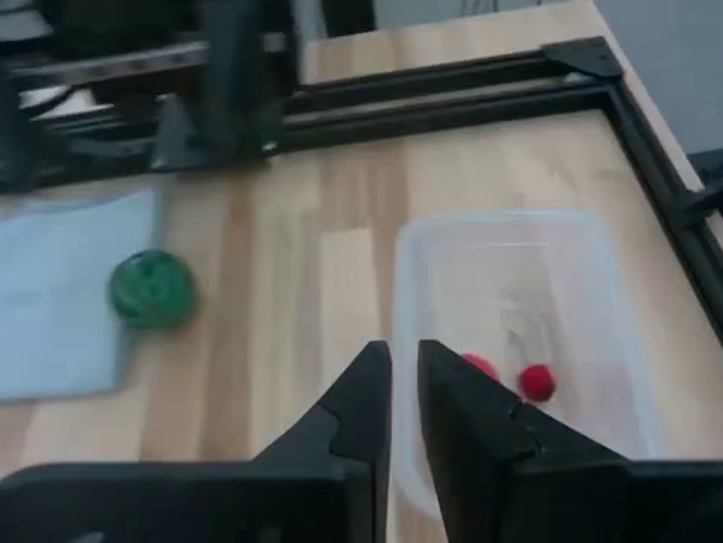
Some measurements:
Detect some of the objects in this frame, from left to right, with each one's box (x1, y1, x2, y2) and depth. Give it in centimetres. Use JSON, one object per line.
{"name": "green ball", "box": [108, 250, 197, 329], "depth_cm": 34.5}
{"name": "clear plastic container", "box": [393, 211, 664, 517], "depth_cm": 36.0}

